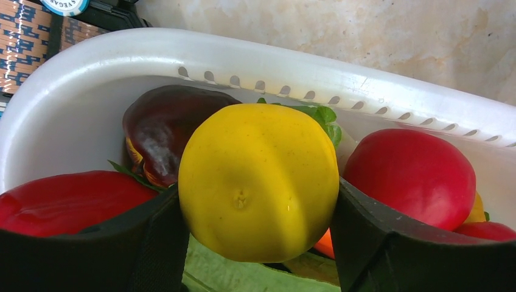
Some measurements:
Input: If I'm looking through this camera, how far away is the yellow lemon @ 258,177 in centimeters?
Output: 10.1
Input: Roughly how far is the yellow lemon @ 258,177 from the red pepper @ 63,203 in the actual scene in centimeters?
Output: 9.5
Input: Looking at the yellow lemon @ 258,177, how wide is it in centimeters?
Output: 6.8
